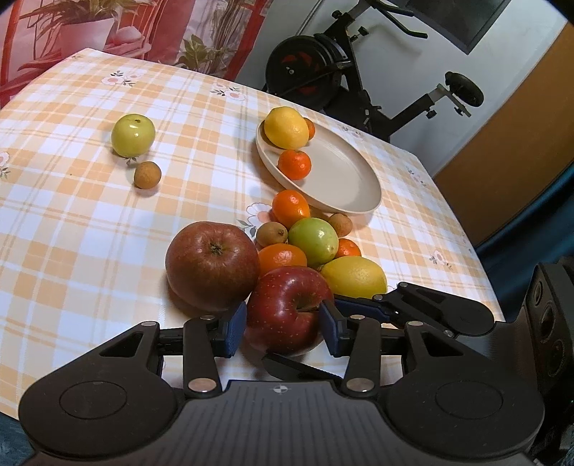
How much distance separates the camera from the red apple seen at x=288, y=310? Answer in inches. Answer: About 5.9 inches
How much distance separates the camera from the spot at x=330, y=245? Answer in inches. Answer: About 9.2 inches
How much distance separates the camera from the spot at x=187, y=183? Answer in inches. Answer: About 10.1 inches
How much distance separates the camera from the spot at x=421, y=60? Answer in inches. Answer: About 41.5 inches
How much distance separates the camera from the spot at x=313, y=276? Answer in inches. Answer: About 6.6 inches
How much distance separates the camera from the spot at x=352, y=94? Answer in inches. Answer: About 45.5 inches
